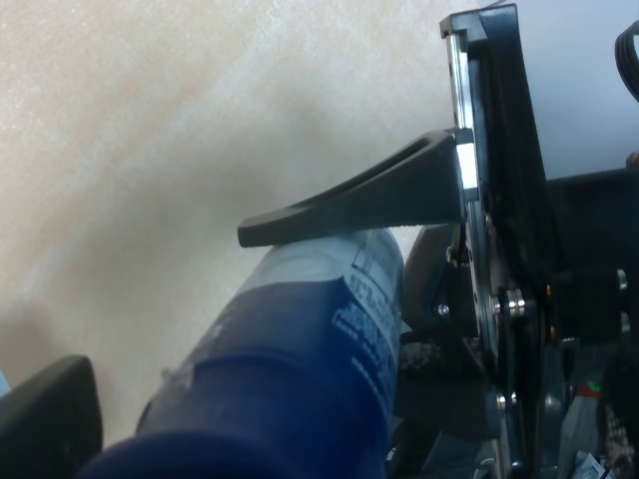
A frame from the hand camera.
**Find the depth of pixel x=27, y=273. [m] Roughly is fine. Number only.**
0.32

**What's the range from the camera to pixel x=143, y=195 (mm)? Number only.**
365

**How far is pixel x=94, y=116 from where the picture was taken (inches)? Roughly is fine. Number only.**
14

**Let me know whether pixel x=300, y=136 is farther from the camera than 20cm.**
Yes

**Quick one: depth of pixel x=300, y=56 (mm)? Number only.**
461

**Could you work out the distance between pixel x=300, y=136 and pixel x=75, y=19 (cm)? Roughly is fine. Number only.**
17

